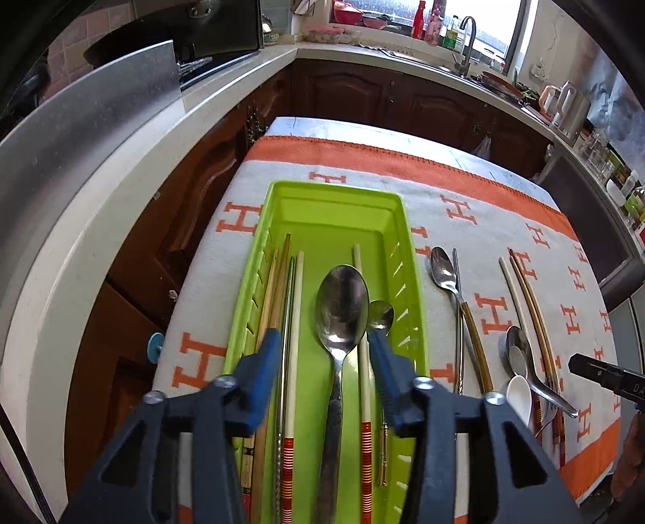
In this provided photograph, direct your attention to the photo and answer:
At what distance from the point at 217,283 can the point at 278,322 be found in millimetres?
65

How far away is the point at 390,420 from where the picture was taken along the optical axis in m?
0.067

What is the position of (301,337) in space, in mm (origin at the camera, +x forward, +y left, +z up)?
(180, 15, -48)

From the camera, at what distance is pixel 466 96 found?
592 mm

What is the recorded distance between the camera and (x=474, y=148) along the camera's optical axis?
0.752 metres

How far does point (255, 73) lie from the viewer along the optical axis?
0.315 meters

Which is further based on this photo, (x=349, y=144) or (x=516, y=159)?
(x=516, y=159)

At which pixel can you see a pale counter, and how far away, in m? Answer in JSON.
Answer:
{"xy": [121, 169], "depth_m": 0.134}

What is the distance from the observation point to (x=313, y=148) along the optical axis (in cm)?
32.5

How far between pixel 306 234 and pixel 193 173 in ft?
0.573

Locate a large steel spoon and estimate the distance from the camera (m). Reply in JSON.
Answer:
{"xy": [342, 306], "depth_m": 0.170}

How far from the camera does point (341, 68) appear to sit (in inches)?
23.56

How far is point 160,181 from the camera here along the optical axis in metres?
0.174

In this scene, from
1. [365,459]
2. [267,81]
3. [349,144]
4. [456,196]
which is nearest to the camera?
[365,459]

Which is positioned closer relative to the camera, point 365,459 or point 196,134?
point 365,459

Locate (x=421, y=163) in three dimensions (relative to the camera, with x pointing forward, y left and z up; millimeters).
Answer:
(335, -155, 168)

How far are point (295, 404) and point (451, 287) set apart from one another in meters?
0.172

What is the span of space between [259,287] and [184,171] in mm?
181

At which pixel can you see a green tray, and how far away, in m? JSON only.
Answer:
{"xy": [335, 190], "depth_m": 0.212}

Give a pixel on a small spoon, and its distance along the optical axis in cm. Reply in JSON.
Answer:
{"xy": [381, 315], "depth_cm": 18.0}

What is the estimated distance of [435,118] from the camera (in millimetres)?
698
